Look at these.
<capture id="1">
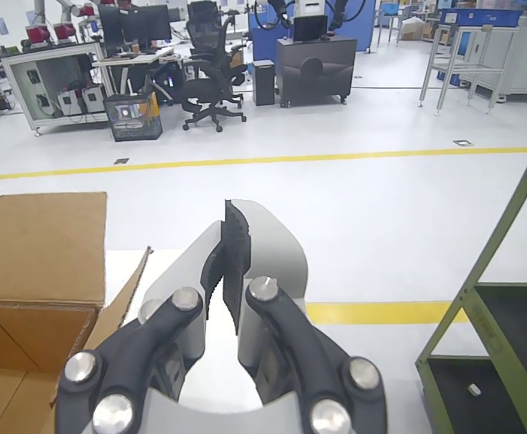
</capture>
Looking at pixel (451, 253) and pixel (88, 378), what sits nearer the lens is pixel (88, 378).
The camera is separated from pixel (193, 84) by 292 centimetres.
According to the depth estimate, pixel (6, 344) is 30 centimetres from the camera.
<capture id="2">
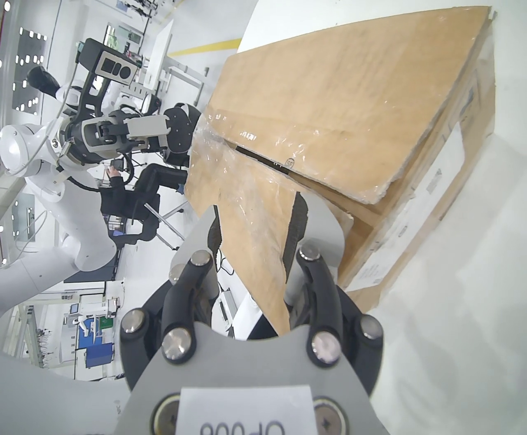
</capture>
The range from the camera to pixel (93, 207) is 39 centimetres.
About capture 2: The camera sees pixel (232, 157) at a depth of 23 centimetres.
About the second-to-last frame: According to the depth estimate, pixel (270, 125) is 294 centimetres from the camera.
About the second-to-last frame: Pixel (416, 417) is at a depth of 85 centimetres.
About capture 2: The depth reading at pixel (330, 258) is 9 centimetres.
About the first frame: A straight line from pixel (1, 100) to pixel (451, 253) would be 568 centimetres long.
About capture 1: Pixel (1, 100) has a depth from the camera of 377 centimetres.
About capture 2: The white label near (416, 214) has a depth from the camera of 14 centimetres.
